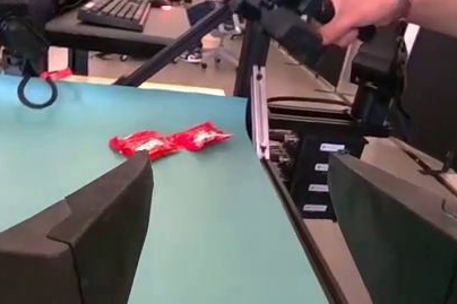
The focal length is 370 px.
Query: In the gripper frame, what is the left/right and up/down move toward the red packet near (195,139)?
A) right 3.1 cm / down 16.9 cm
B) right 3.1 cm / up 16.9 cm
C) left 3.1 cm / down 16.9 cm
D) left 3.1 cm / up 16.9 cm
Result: C
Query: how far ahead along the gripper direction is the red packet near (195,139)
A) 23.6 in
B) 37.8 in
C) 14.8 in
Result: C
